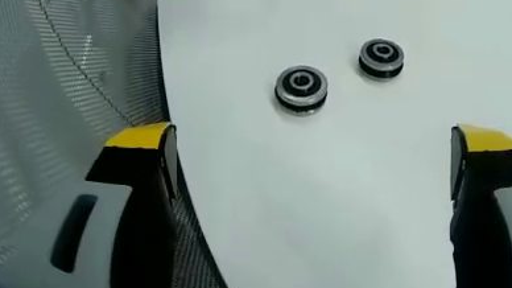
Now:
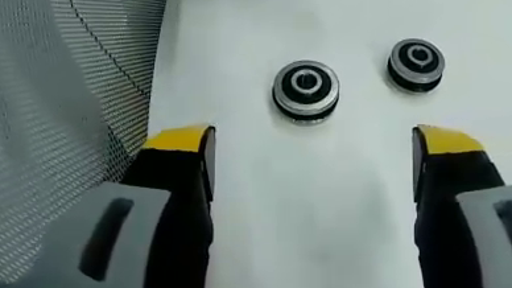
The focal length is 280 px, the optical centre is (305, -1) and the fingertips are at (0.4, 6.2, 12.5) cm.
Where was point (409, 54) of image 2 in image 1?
[375, 51]
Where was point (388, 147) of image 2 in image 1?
[373, 126]
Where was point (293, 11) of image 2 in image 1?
[264, 23]
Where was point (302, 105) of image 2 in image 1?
[301, 97]
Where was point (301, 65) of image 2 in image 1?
[295, 69]
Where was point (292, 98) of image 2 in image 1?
[292, 93]
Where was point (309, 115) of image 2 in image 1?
[307, 105]
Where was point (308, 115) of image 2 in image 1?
[306, 106]
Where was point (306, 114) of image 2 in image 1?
[305, 105]
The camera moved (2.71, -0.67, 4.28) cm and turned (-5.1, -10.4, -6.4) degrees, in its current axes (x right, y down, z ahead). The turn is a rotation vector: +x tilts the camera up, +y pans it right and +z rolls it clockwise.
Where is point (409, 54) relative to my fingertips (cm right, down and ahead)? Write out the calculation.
Match in image 1: (375, 51)
Lens distortion: too large to triangulate
Estimated depth ≈ 18.8 cm
Right of the camera ≈ 7.5 cm
Down from the camera ≈ 4.0 cm
Offset = (right, down, depth) - fingertips = (7.5, 4.0, 18.8) - (0.4, 6.2, 12.5) = (7.1, -2.2, 6.3) cm
Would the fingertips close on that exact spot? no
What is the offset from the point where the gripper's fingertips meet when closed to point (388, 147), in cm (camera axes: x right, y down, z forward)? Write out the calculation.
Match in image 1: (373, 126)
Lens distortion: too large to triangulate
Estimated depth ≈ 14.9 cm
Right of the camera ≈ 5.1 cm
Down from the camera ≈ 9.0 cm
Offset = (right, down, depth) - fingertips = (5.1, 9.0, 14.9) - (0.4, 6.2, 12.5) = (4.7, 2.8, 2.4) cm
Would the fingertips close on that exact spot? no
